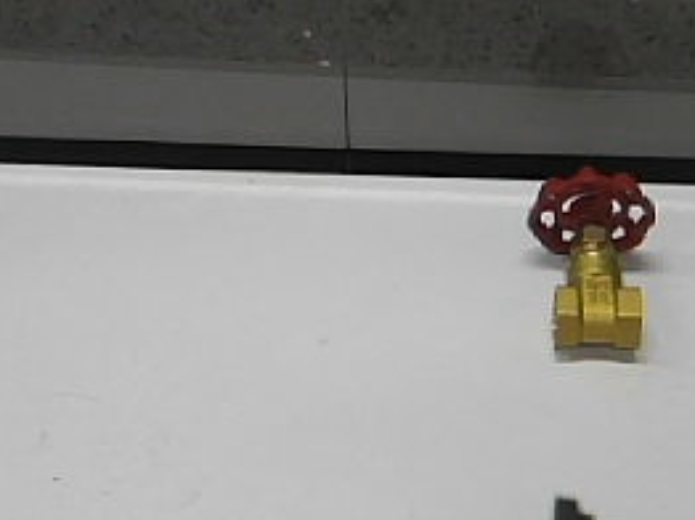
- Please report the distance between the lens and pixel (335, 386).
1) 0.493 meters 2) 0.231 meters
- 1) 0.493 meters
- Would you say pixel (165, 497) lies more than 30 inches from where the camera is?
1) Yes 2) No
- 2) No
